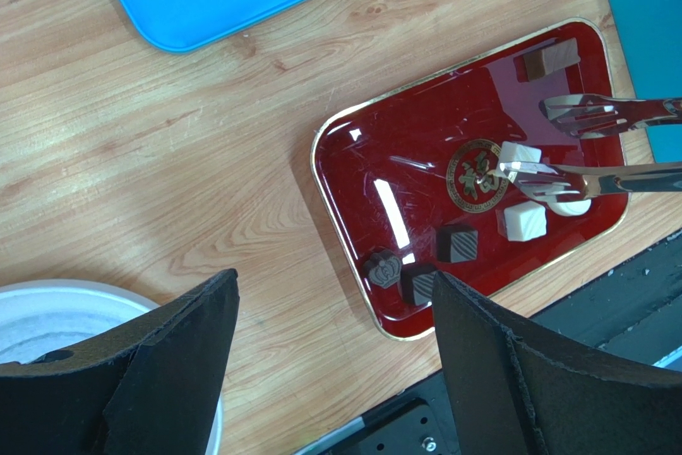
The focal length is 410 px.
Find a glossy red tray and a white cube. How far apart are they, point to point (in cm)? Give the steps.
Glossy red tray: pixel (396, 144), depth ~ 28.5 cm
White cube: pixel (525, 215), depth ~ 30.8 cm
Gap across the image ~ 11.2 cm
Depth gap = 30.8 - 28.5 = 2.3 cm
Total distance = sqrt(gap across the image**2 + depth gap**2) = sqrt(11.2**2 + 2.3**2) = 11.4 cm
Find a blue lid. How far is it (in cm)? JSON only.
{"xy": [180, 24], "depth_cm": 23.4}
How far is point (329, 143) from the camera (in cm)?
27.0
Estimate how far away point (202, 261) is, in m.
0.265
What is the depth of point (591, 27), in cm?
29.2
